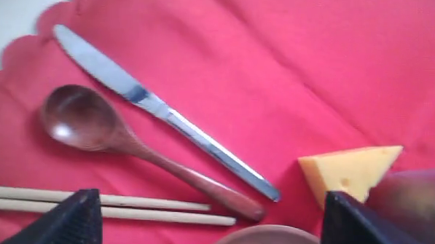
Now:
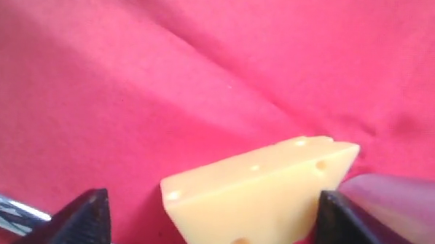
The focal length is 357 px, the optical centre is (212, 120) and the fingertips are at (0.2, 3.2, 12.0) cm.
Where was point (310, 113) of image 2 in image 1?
[372, 134]
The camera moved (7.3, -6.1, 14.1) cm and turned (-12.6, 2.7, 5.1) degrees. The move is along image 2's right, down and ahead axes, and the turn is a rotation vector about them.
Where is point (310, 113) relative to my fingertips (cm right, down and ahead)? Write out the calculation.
Match in image 1: (372, 134)
Lens distortion: small
Without the rotation = (372, 134) rotated by (12.6, -2.7, -5.1) degrees = (352, 42)
Disparity in y = 42 - 113 = -71 px
Pixels from centre = 42 - 120 = -78 px
Depth = (focal length * move down - pixels from centre * move ahead) / disparity = (357 * (-6.1) - (-78) * 14.1) / (-71) = (-2177.7 - (-1099.8)) / (-71) = -1077.9 / (-71) = 15.2 cm
Right of the camera = (x - centre x) * depth / focal length = (310 - 212) * 15.2 / 357 = 4.2 cm
Down from the camera = (y - centre y) * depth / focal length = (113 - 120) * 15.2 / 357 = -0.3 cm
Offset = (right, down, depth) - fingertips = (4.2, -0.3, 15.2) - (0.2, 3.2, 12.0) = (4.0, -3.5, 3.2) cm
If I closed now, would that point be between the fingertips? no
